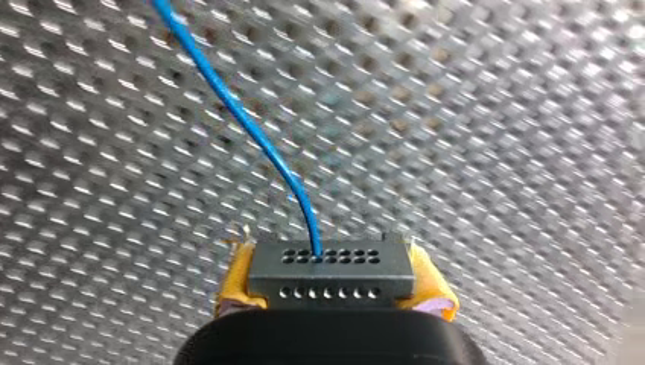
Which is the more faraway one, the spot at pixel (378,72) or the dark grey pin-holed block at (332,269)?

The spot at pixel (378,72)

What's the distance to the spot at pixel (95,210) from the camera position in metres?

0.275 metres

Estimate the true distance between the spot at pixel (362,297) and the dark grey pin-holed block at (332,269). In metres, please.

0.010 metres

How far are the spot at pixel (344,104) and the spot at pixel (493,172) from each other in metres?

0.107 metres

